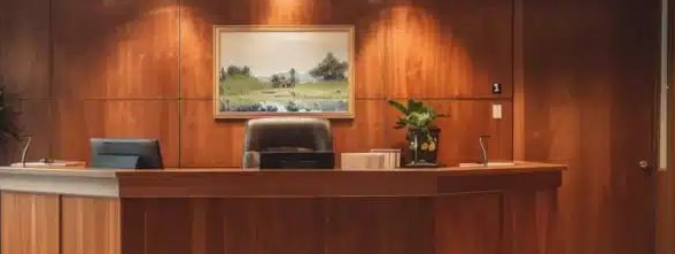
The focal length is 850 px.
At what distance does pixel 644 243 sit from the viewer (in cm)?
846

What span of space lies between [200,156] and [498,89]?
2.88 m

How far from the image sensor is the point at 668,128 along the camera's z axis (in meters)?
8.17

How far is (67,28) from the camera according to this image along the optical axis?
25.2 feet

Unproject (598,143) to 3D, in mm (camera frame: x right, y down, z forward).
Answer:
(2518, 160, 8383)

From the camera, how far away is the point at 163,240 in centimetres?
435

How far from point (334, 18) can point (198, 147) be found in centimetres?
175

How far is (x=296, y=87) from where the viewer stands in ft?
26.0

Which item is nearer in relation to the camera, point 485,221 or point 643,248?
point 485,221

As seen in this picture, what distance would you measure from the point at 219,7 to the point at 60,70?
1.59 meters

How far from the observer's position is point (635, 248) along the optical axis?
8452mm

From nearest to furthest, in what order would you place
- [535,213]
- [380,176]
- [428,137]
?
[380,176] → [535,213] → [428,137]

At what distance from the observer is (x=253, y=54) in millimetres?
7856

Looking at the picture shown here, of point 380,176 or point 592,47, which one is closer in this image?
point 380,176

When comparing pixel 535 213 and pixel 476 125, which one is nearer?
pixel 535 213

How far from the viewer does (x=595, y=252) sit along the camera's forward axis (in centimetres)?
841

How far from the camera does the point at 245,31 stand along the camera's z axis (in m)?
7.84

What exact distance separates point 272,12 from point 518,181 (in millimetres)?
3555

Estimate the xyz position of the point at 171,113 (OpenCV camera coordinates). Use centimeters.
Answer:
(-154, -13, 777)

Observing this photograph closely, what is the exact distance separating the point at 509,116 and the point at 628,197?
1458 millimetres

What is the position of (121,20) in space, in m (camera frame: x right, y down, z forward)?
(-2.01, -0.99, 7.76)

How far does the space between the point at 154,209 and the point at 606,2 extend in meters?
5.60

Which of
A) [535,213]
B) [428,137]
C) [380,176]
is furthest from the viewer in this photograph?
[428,137]
